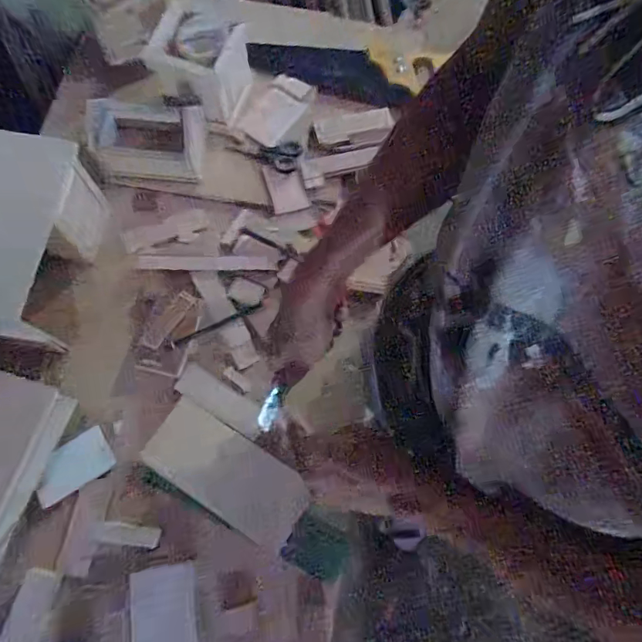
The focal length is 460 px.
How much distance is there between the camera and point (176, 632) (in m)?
0.49

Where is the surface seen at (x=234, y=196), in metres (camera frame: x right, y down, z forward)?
(-0.121, -0.175, 0.645)

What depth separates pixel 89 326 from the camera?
56.8 cm

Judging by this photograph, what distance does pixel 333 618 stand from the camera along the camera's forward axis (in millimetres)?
487

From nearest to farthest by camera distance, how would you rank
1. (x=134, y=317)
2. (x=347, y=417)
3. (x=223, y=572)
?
(x=347, y=417), (x=223, y=572), (x=134, y=317)

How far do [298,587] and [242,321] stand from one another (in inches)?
12.29

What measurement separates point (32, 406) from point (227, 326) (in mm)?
234

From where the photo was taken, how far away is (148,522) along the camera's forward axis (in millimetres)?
521

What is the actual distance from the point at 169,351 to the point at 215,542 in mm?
230

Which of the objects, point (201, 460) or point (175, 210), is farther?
point (175, 210)

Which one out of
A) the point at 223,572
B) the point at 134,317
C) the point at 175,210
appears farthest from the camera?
the point at 175,210

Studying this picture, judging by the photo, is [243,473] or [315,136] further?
[315,136]

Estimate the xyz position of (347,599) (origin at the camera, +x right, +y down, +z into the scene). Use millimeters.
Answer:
(28, 296, 487)

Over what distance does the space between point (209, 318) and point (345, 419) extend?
235mm

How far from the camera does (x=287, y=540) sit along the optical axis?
0.52 meters

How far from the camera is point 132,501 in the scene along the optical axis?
1.728 ft

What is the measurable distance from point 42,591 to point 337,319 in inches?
16.65

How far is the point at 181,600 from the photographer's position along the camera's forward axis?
500 mm

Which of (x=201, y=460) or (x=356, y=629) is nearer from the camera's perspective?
(x=356, y=629)

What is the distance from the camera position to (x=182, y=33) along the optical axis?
606mm

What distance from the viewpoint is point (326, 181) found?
65.1 centimetres

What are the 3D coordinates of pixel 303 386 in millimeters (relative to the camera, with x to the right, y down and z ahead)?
(-19, 71, 497)

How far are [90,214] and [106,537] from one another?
405mm
